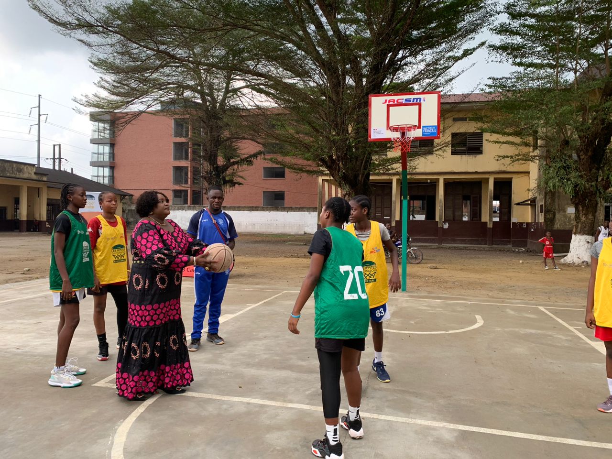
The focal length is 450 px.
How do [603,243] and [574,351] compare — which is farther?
[574,351]

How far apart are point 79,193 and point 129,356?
1.71 meters

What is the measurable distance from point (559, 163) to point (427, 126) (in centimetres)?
875

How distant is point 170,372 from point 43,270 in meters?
11.6

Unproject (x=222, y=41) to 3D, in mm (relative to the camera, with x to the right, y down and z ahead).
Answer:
(-3085, -6899, 16375)

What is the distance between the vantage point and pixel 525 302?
338 inches

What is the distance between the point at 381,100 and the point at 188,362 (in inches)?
365

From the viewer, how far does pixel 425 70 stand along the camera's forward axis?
1580 cm

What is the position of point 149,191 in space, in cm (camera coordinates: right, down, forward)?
(-138, -33, 391)

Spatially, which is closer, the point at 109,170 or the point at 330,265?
the point at 330,265

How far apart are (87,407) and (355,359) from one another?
2.26m

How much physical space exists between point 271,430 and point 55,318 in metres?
4.89

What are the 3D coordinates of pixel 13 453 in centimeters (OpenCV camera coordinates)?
(-189, 145, 288)

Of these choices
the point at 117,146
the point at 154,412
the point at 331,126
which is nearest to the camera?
the point at 154,412

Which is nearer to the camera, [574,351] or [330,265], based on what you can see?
[330,265]

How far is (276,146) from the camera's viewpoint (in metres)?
21.6

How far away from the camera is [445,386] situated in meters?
4.20

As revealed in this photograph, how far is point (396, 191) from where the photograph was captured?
91.7ft

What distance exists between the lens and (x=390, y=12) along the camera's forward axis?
45.9ft

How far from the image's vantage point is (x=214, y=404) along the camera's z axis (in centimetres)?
370

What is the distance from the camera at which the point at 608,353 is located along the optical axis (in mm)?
3691

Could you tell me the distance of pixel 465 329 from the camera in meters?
6.38

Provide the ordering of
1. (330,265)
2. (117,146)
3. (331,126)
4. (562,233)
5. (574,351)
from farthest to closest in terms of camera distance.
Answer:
(117,146) > (562,233) > (331,126) > (574,351) > (330,265)
